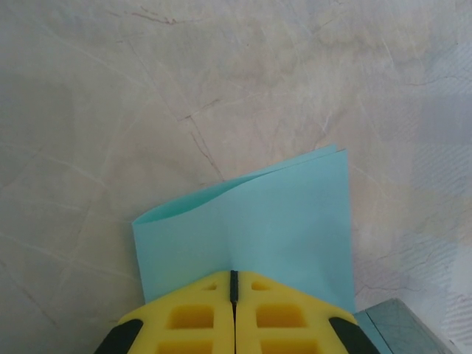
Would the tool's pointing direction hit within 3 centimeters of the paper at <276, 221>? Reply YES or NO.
YES
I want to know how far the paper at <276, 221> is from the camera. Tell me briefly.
Somewhere near 10.4 centimeters.
